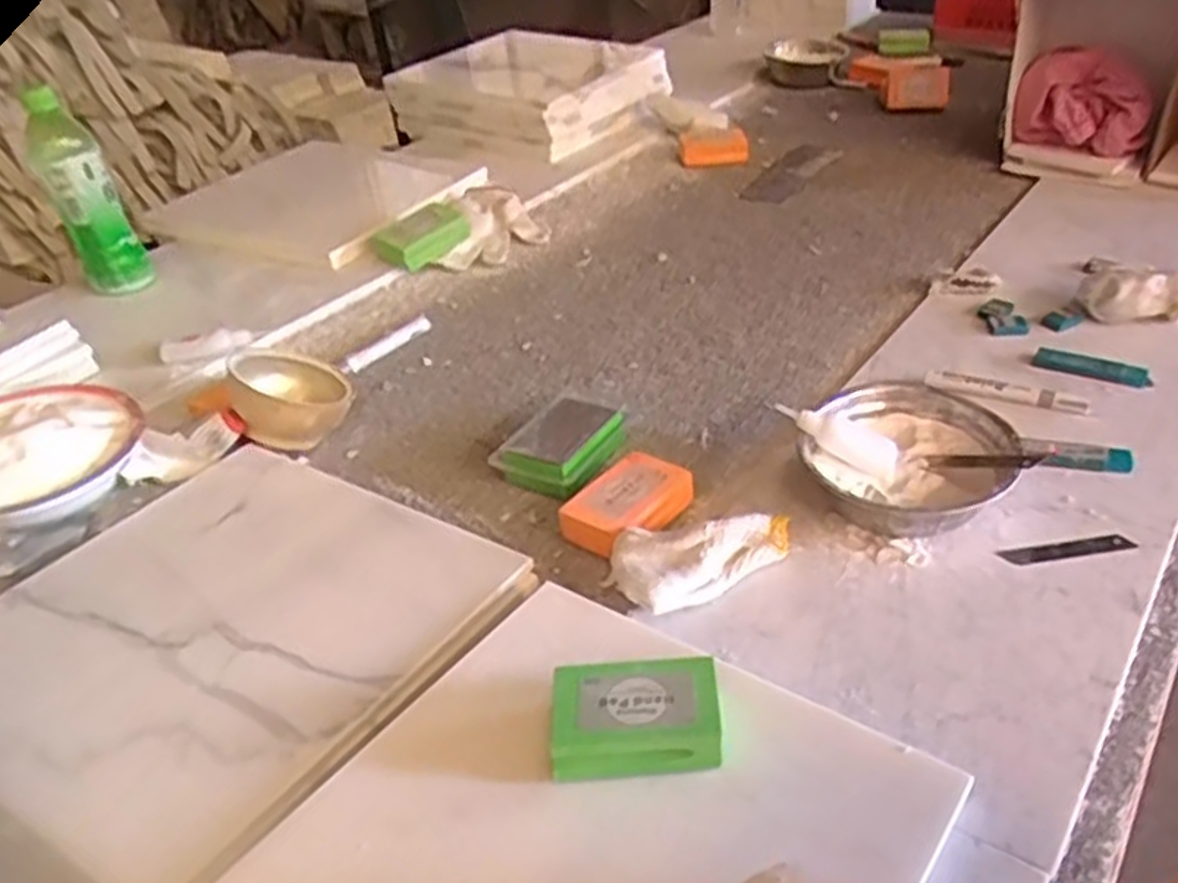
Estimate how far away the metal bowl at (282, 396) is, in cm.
80.7
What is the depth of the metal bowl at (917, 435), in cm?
72.2
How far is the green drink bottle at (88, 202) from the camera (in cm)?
97.2
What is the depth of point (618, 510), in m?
0.703
